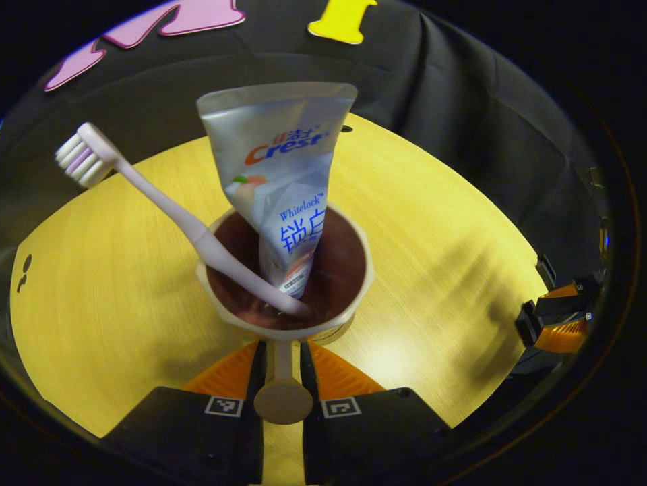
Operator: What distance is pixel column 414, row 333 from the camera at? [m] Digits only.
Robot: 0.199
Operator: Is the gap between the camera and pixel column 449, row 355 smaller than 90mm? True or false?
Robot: false
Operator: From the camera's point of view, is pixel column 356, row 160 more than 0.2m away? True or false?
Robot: true
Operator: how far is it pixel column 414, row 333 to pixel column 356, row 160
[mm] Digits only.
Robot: 333
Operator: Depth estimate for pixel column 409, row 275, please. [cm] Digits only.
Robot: 24.2
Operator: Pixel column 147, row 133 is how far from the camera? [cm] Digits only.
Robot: 26.9
